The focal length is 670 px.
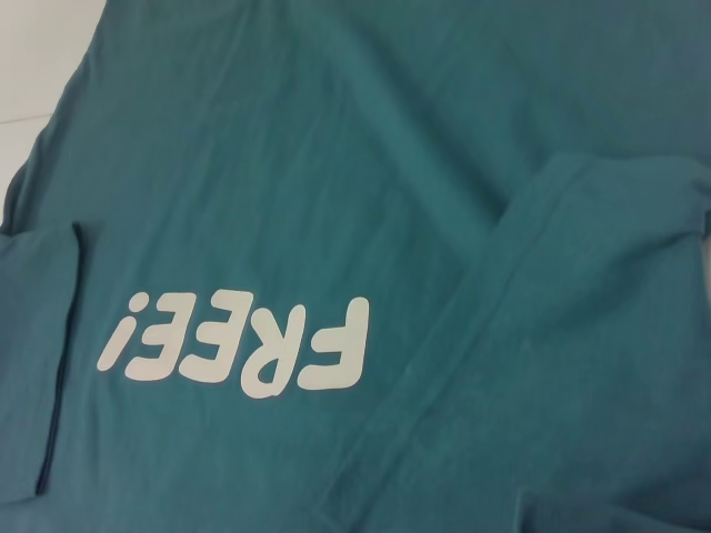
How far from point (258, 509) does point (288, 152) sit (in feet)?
0.694

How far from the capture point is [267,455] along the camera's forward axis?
31.6 centimetres

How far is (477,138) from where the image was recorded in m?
0.347

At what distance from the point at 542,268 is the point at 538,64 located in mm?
129

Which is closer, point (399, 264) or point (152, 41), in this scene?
point (399, 264)

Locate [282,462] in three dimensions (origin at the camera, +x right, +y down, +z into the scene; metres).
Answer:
(-0.036, 0.089, 0.310)

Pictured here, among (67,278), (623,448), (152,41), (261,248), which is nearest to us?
(623,448)

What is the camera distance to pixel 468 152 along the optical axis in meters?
0.344

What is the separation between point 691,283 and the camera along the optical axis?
247mm

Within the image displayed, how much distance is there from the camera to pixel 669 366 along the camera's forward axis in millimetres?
246

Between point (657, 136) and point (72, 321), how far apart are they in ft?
1.166

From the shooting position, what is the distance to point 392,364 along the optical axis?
12.09 inches

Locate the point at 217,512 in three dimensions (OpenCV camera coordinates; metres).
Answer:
(-0.067, 0.113, 0.314)

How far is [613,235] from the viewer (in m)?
0.263

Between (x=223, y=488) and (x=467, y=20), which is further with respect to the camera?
(x=467, y=20)

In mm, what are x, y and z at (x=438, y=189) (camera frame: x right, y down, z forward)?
(39, -41, 340)

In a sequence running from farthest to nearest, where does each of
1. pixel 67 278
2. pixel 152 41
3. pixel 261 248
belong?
pixel 152 41, pixel 67 278, pixel 261 248

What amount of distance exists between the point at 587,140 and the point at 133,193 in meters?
0.307

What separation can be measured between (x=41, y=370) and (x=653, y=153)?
1.207 feet

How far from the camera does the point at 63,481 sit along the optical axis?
0.372m

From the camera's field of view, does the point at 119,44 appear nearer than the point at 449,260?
No

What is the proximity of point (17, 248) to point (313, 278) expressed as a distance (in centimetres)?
26.1

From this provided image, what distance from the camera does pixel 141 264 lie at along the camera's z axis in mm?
430
